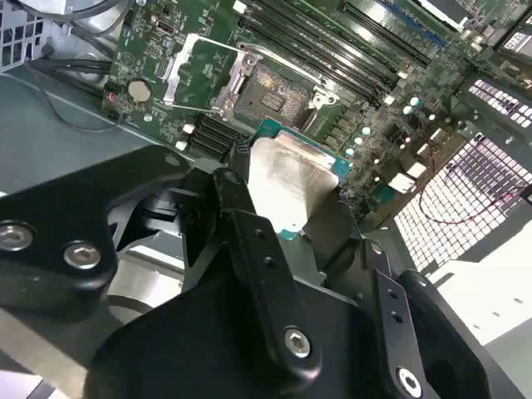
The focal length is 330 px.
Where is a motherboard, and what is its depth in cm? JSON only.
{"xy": [362, 76], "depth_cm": 29.3}
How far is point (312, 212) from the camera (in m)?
0.16
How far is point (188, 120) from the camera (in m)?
0.31
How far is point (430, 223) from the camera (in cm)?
29.3
